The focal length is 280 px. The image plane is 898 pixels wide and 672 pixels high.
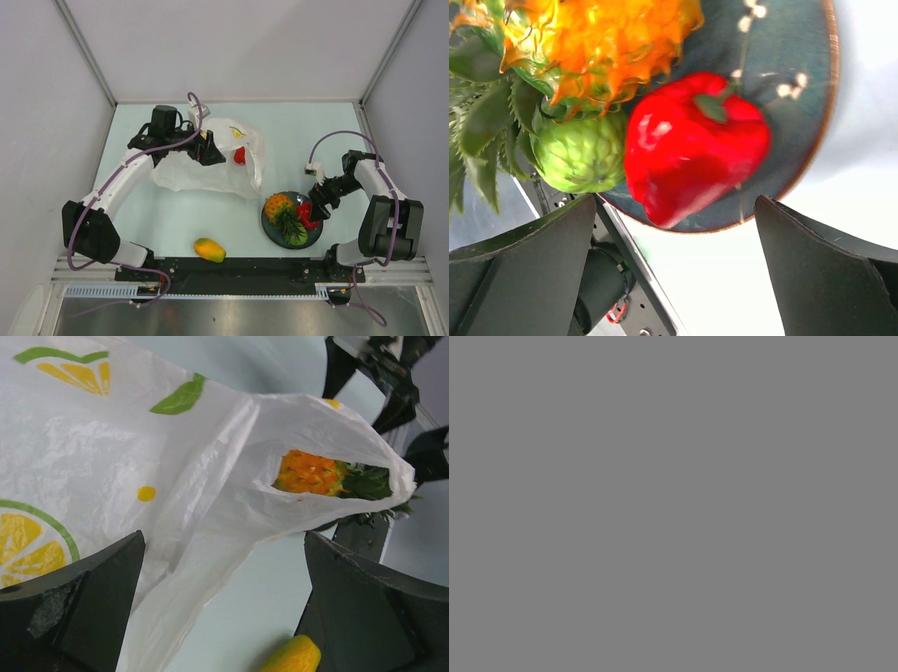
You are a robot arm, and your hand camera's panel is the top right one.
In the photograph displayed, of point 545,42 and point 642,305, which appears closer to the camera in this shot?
point 545,42

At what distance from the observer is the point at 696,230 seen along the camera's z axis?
0.703 feet

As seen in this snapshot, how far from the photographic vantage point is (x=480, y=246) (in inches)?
3.18

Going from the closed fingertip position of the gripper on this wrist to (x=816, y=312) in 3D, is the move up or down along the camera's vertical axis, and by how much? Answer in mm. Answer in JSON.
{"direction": "down", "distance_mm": 29}

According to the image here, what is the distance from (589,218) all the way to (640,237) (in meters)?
0.15

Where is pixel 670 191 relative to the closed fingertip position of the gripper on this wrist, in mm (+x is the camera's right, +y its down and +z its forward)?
(0, -2, 2)

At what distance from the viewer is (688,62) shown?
0.625 feet

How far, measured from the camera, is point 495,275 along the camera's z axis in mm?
69

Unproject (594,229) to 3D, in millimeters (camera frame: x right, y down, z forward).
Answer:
(-84, 69, 293)

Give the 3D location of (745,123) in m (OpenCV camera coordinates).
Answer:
(0.039, -0.023, 0.150)

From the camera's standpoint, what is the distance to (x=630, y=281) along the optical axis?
0.29 meters

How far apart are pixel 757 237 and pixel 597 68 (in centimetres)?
17.3

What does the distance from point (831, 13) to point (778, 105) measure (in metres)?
0.05

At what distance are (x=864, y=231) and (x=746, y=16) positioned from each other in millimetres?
159

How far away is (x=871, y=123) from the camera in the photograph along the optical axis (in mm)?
160

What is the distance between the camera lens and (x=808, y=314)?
88 mm

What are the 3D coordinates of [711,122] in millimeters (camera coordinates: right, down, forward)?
(20, -22, 141)

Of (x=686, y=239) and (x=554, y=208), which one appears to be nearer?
(x=686, y=239)

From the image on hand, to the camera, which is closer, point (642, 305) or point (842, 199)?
point (842, 199)

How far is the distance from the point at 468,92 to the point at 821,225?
0.18 meters

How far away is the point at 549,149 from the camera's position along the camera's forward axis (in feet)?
0.55

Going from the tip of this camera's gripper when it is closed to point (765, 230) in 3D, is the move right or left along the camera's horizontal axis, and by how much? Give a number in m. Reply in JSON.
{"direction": "right", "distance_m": 0.046}

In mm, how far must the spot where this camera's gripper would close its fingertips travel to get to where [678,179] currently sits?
11

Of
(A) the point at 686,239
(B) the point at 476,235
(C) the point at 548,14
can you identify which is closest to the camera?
(C) the point at 548,14

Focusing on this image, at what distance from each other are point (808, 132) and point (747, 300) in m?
0.17

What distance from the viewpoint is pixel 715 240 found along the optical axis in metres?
0.24

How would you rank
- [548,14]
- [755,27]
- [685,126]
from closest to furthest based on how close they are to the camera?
[548,14] → [685,126] → [755,27]
